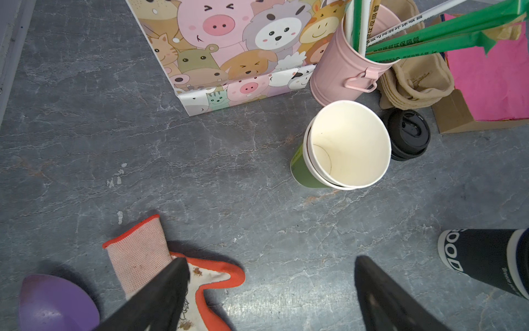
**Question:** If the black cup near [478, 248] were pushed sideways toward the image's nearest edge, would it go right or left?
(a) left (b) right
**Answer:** (b) right

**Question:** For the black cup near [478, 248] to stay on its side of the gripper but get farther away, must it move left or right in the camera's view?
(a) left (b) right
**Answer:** (b) right

